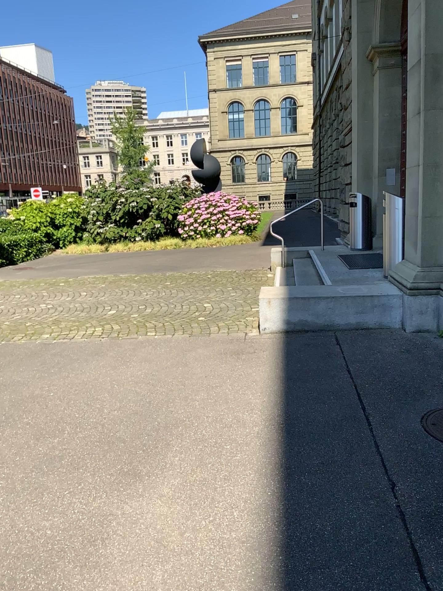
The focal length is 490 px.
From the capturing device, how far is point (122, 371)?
4.44 m

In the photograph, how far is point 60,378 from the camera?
4.32 meters

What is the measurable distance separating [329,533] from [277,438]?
92cm

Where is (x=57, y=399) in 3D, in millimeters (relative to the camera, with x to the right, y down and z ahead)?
(-1286, 871, 3887)

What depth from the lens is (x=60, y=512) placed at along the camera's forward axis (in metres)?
2.48

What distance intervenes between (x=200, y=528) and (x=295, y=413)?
129cm

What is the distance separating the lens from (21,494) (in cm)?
266

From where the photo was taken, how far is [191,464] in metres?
2.89

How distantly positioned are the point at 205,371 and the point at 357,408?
4.74 feet

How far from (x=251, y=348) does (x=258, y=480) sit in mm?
2303

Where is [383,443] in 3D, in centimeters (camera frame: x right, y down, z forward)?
(97, 92, 295)

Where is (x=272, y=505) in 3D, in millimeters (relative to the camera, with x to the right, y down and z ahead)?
(259, 1082, 2461)

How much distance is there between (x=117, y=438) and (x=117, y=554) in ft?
3.57

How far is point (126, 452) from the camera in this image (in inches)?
120

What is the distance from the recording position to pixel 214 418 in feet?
11.4

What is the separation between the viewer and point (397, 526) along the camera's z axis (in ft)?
7.29

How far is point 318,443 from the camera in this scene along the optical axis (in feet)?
9.84
